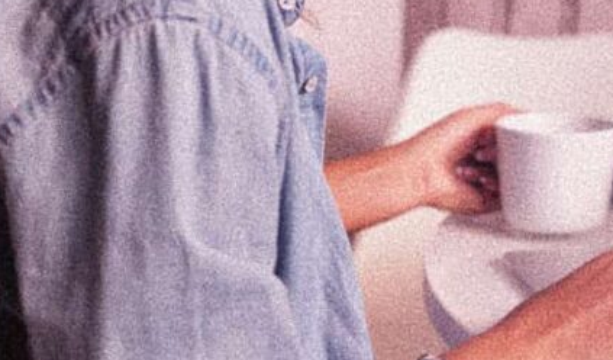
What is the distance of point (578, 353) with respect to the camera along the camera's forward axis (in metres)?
0.83

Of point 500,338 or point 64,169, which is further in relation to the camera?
point 500,338

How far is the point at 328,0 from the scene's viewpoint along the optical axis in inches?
94.9

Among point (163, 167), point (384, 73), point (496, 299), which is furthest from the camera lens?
point (384, 73)

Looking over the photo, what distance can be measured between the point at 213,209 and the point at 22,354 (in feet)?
0.56

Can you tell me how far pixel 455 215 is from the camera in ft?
4.24

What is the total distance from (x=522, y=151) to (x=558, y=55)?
83 cm

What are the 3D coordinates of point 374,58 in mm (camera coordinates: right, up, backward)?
(126, 225, -2525)

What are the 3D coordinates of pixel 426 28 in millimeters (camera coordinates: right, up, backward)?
(230, 290, -2598)

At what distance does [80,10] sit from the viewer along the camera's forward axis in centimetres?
67

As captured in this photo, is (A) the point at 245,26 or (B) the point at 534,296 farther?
(B) the point at 534,296

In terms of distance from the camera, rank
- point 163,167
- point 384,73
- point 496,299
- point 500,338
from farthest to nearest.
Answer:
point 384,73 → point 496,299 → point 500,338 → point 163,167

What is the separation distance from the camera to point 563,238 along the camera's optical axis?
4.00 feet

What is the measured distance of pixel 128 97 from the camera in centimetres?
64

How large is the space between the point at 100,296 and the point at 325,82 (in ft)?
0.97

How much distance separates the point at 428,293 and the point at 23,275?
489 mm

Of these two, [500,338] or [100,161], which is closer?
[100,161]

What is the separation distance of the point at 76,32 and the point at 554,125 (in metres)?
0.71

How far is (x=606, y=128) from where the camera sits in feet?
4.03

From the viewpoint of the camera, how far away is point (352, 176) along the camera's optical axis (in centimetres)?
125

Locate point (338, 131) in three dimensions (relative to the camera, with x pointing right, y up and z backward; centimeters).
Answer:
(6, 9, -252)

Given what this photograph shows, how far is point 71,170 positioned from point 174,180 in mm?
57

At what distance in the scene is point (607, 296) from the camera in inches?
33.0
